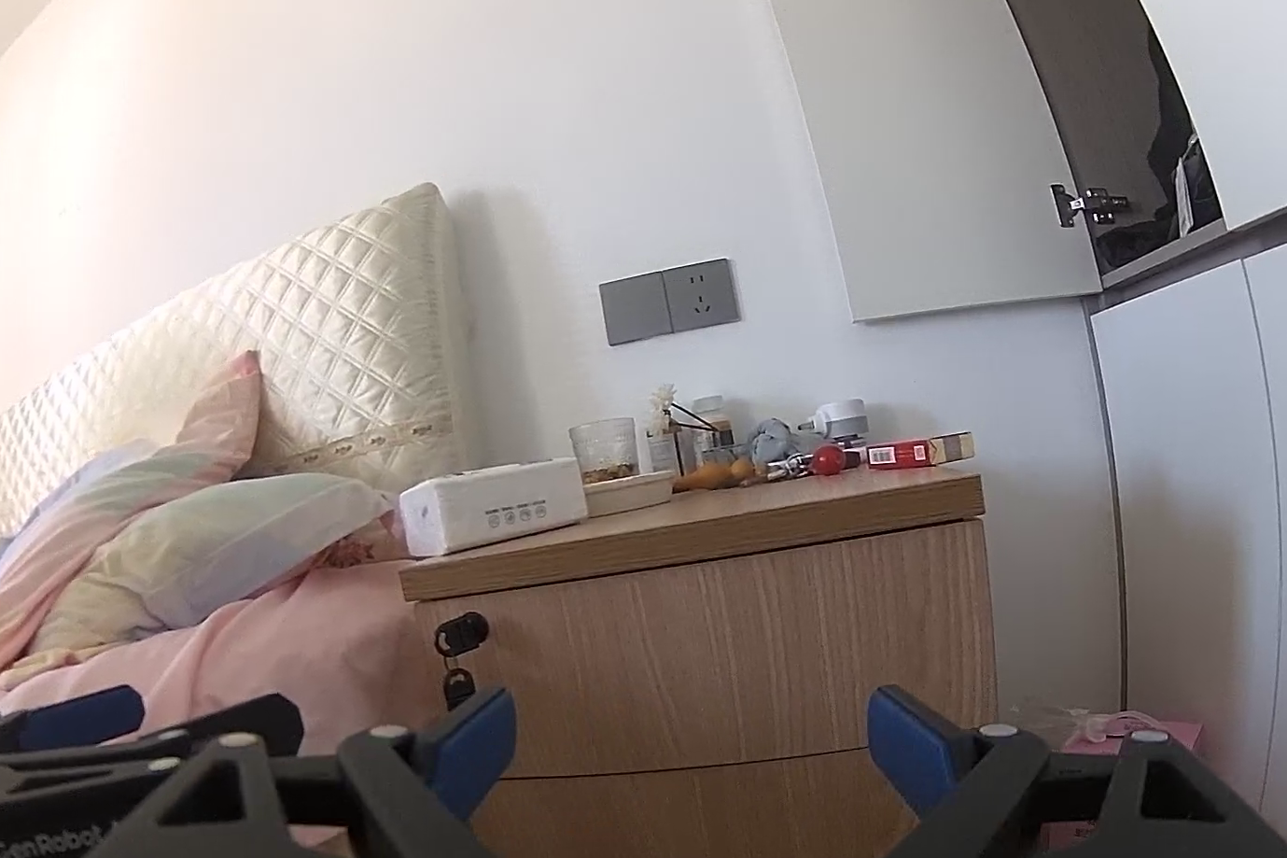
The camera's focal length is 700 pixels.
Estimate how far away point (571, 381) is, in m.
0.911
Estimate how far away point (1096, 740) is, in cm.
65.7
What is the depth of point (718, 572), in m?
0.446
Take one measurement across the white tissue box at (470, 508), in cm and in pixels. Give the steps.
Actual size ≈ 15.8 cm
Edges: (404, 524), (582, 482)
Apparent size = √((582 − 404)² + (524 − 482)²) = 183 px
